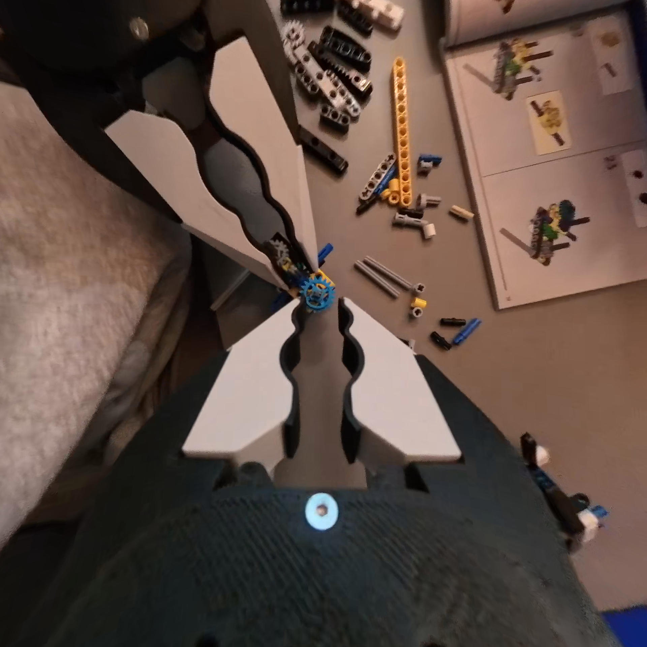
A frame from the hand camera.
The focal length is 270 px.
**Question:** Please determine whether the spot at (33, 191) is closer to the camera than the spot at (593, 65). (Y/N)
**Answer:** Y

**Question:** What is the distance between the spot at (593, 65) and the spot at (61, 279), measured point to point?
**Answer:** 36.5cm

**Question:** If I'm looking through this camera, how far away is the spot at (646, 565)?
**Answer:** 19.4cm

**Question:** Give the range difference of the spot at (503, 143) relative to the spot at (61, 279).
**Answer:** 5.1cm

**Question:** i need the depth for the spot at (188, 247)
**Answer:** 17.9cm

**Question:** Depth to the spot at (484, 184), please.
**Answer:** 19.4cm

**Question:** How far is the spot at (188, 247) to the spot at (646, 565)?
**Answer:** 39.1cm

